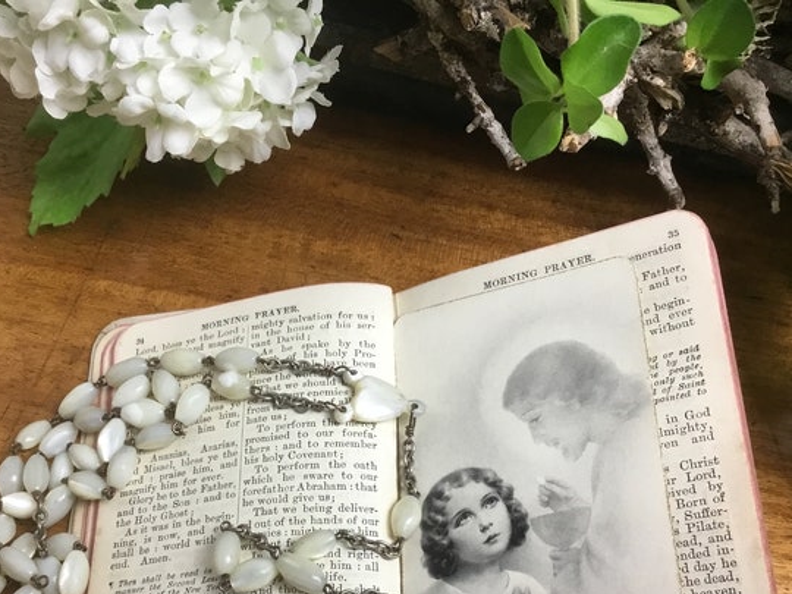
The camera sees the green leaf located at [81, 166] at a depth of 0.353 metres.
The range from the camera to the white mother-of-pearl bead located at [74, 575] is 0.312 metres.
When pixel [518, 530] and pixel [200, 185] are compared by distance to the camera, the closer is pixel [518, 530].
